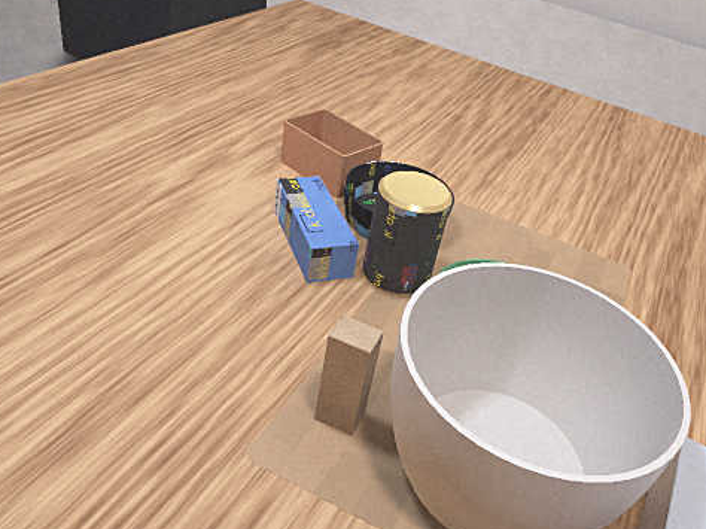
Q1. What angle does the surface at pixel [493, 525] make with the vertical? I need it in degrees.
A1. 12

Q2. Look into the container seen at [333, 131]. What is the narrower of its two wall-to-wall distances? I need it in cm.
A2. 7.1

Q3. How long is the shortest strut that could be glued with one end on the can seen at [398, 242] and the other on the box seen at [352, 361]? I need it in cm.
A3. 15.1

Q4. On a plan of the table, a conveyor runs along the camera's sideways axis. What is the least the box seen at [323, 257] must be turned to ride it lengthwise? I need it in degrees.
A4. 70

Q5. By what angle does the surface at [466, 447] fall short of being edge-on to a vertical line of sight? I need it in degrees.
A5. 1

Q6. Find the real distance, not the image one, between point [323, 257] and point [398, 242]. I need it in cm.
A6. 7.8

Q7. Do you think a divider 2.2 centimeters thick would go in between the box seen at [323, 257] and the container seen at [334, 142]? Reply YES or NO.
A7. YES

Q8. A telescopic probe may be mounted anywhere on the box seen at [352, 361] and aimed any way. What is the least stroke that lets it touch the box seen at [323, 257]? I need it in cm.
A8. 14.9

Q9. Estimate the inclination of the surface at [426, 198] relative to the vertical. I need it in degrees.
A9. 89

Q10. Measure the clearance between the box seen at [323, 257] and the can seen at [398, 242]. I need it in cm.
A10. 1.1

